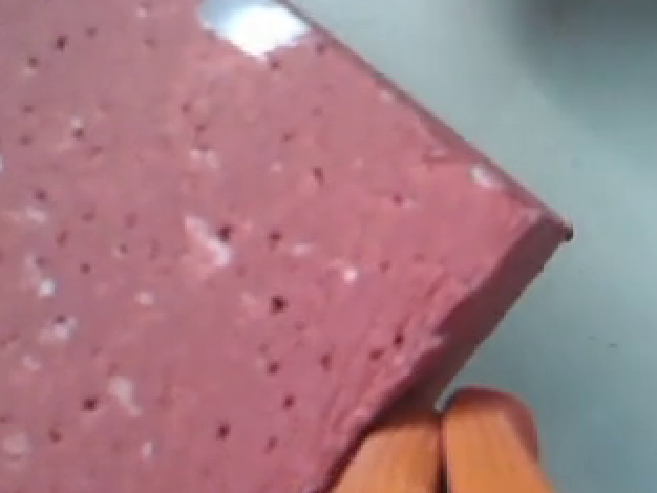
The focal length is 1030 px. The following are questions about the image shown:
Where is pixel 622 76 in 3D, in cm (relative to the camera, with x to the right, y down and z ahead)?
(7.8, -4.5, 26.8)

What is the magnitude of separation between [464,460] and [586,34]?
0.649ft

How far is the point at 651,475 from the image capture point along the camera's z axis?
0.854 feet

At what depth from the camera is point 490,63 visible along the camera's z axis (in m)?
0.28

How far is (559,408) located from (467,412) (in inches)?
6.54

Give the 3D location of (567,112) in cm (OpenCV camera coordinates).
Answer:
(6.4, -3.6, 27.0)

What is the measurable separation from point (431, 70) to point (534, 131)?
0.03 m

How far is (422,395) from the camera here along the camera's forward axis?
0.12 m

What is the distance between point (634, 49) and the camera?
26.8 centimetres

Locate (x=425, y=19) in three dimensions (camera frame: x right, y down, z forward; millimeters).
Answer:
(26, -62, 279)

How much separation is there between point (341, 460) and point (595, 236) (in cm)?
16.6

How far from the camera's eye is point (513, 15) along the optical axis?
0.28 m

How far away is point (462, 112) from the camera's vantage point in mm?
276

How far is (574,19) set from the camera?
0.27 m

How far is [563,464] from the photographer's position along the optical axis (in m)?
0.27

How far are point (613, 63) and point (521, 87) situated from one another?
0.03 metres

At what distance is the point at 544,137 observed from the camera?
0.27 m
